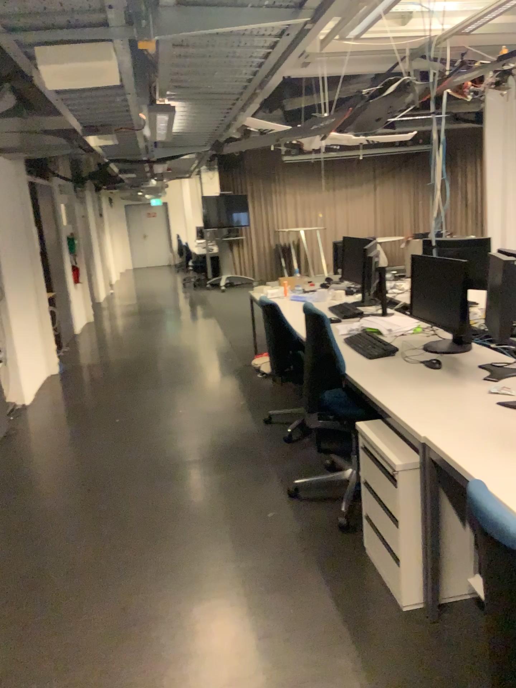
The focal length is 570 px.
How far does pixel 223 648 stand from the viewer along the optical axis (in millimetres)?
2076

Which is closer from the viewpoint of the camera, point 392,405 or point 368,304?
point 392,405

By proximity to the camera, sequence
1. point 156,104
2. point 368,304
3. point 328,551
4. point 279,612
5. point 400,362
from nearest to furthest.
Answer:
point 279,612, point 328,551, point 400,362, point 156,104, point 368,304

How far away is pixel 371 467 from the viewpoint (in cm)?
235

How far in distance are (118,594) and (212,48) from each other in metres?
2.23

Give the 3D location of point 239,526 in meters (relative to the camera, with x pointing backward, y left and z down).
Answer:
(-2.85, 0.09, 0.94)

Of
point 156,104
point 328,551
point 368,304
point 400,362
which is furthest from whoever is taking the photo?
point 368,304

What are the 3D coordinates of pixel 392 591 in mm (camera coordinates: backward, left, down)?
(-2264, -534, 1004)

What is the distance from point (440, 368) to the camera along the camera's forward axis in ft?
9.06

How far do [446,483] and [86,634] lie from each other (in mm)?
1469

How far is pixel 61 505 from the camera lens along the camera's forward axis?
10.5 ft

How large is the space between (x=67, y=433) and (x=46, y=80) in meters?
2.88

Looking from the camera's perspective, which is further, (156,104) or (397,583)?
(156,104)

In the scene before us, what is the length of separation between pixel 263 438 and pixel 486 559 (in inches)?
106

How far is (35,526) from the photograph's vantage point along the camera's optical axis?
119 inches

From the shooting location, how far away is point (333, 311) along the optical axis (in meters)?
4.24

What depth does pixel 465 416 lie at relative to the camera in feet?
6.98

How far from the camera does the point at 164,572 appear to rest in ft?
8.28

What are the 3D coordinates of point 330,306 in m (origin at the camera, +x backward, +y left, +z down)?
(-4.47, -0.57, -0.23)

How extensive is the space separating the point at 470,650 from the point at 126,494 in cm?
199

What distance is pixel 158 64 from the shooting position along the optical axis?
91.3 inches

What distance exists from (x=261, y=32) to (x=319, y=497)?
7.09 ft
